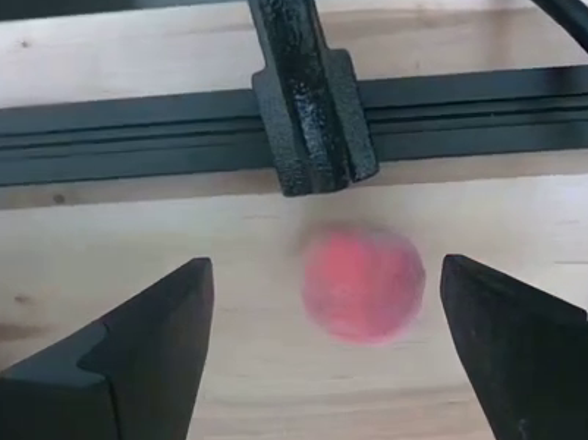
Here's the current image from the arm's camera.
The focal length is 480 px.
Prompt: Range to the small red ball near (364, 269)? Answer in a sentence.
Response: That's 13 centimetres.

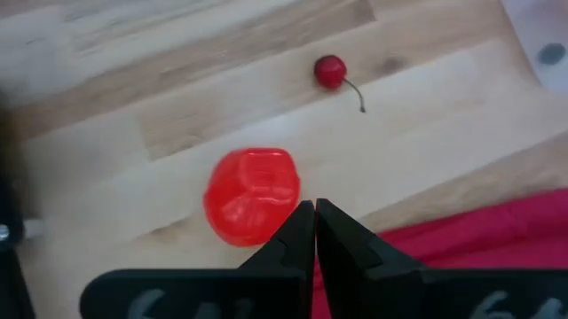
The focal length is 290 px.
Prompt: Range to the cherry near (330, 67)? Answer in a sentence.
Response: That's 19 centimetres.

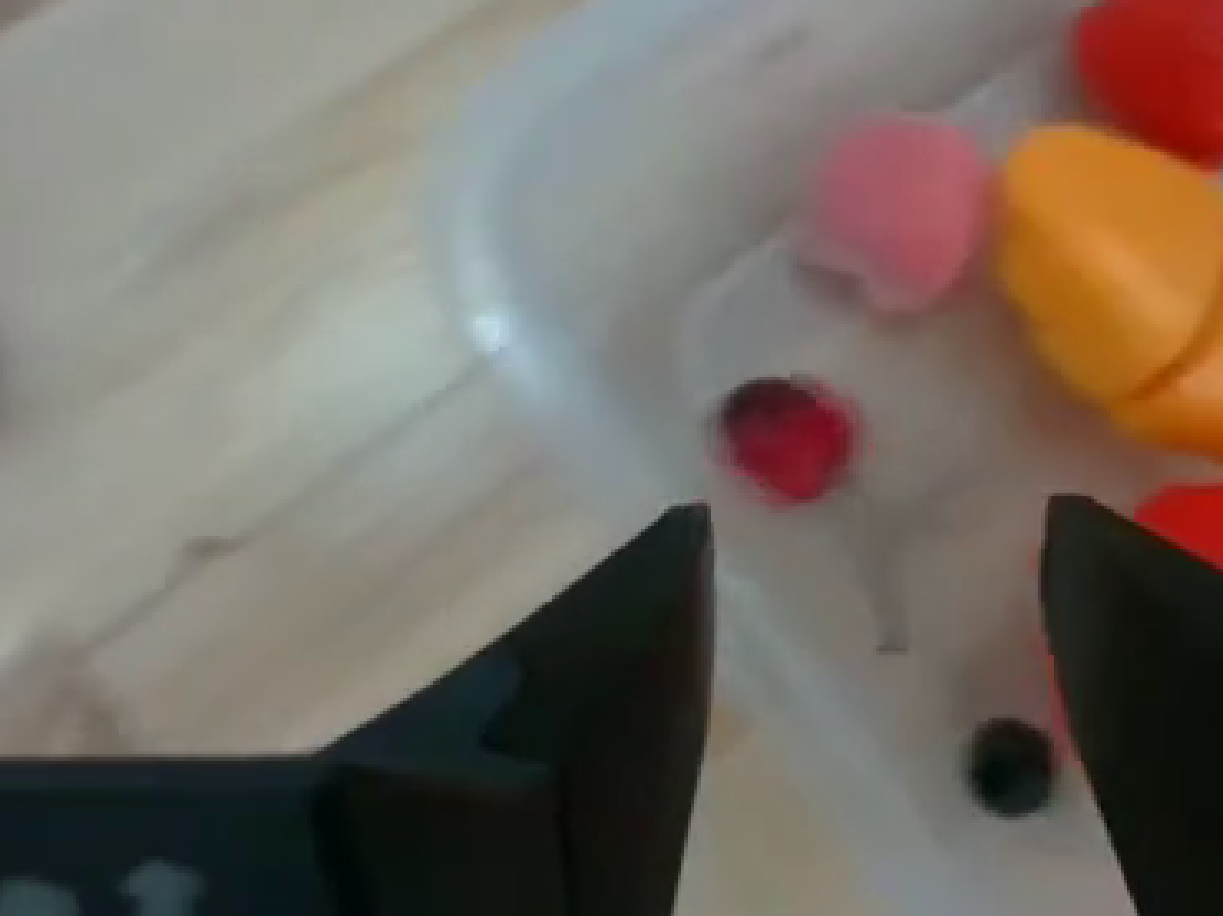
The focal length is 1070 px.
Prompt: Range to the red cherry near (788, 428)? Answer in a sentence.
Response: That's 17 centimetres.

